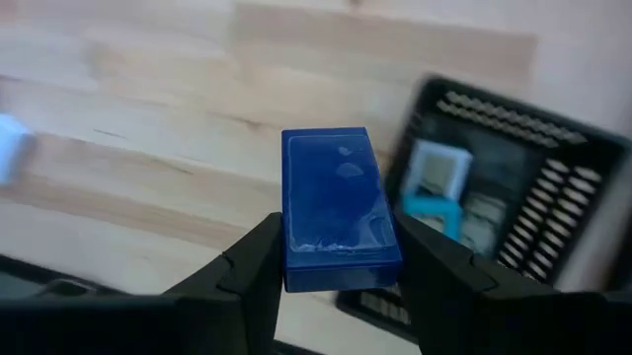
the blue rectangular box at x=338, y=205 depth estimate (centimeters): 10
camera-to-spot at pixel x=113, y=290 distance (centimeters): 33
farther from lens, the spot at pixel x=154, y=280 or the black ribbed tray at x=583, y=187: spot at pixel x=154, y=280
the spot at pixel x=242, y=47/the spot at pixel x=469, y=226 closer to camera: spot at pixel x=469, y=226
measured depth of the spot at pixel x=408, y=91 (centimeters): 25
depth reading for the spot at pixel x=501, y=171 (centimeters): 22
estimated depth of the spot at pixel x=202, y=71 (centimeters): 28
